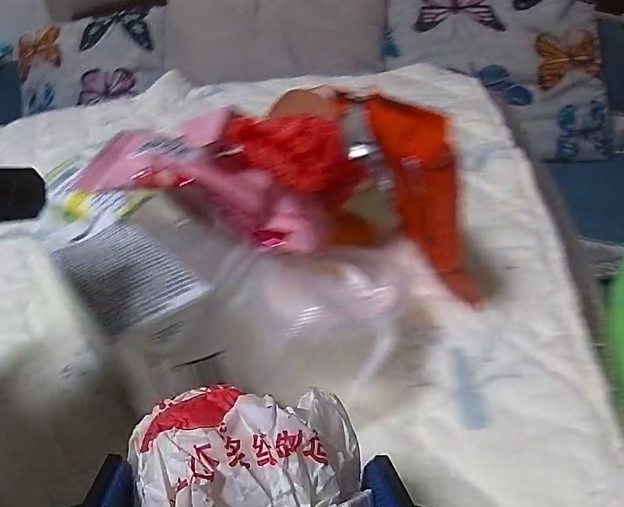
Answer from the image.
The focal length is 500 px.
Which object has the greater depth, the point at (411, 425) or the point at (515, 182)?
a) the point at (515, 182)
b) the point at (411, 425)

a

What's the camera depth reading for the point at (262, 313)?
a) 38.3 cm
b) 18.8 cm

b

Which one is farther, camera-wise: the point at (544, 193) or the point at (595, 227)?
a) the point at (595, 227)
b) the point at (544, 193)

a

